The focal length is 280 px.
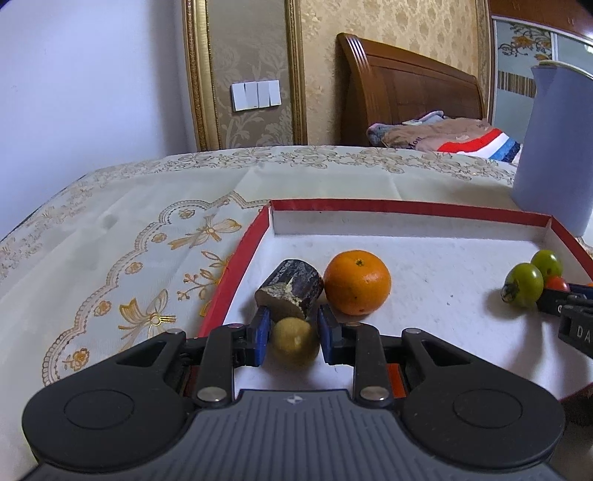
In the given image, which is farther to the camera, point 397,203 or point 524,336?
point 397,203

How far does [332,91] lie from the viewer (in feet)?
3.290

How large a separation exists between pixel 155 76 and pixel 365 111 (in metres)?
0.774

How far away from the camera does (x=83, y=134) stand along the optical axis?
0.578m

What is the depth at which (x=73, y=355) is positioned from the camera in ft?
0.473

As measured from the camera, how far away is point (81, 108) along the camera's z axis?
53.9 cm

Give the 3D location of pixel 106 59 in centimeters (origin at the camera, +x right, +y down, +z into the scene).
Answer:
(-53.4, -53.4, 52.0)

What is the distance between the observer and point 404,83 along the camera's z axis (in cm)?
111.2

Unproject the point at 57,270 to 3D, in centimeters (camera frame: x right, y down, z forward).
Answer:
(-26.2, 2.7, 22.5)

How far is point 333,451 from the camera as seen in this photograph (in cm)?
4.2

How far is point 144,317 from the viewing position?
0.177 m

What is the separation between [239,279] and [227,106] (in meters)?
0.745

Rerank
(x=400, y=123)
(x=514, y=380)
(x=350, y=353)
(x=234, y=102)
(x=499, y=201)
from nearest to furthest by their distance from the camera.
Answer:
(x=514, y=380), (x=350, y=353), (x=499, y=201), (x=234, y=102), (x=400, y=123)

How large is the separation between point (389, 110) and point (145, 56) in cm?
98.9

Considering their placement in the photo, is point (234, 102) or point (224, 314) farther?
point (234, 102)

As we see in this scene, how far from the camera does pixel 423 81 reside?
3.949ft

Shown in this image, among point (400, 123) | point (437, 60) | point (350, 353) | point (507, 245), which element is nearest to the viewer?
point (350, 353)

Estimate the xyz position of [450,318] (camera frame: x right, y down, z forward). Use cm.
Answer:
(10.7, 4.9, 16.4)

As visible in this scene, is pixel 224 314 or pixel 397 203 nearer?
pixel 224 314

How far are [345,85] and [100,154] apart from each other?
97.3 cm

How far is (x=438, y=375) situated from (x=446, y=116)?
5.992 ft

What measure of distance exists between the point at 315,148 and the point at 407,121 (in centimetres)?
90.5

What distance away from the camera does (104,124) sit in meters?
0.612
